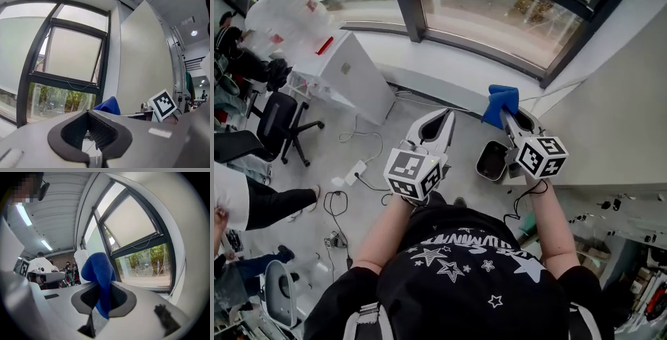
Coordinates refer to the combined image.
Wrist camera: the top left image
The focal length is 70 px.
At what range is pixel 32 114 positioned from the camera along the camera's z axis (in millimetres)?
590

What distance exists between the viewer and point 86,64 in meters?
1.001

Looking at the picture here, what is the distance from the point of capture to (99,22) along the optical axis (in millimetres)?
1003

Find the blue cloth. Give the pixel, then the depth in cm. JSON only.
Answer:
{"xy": [108, 105], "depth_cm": 19.4}

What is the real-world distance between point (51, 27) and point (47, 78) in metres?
0.762

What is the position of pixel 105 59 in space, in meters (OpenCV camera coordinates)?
(0.011, -0.325, 0.886)

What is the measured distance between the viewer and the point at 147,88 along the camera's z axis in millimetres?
397

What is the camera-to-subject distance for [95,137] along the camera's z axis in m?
0.093

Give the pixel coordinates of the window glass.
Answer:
(70, 59)

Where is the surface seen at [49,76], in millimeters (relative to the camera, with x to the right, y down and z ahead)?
(-578, -74, 581)

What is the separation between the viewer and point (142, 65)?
1.456 ft

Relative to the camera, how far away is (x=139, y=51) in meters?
0.472

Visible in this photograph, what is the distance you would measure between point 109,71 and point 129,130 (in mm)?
791

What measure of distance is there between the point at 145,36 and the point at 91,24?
3.212 ft

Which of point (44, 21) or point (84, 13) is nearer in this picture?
point (44, 21)

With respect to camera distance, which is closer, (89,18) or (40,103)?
(40,103)

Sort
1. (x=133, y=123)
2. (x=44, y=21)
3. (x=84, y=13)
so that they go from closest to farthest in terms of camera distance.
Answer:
(x=133, y=123), (x=44, y=21), (x=84, y=13)

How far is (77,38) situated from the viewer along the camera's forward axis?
0.864 meters

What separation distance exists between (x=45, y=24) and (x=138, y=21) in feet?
3.511
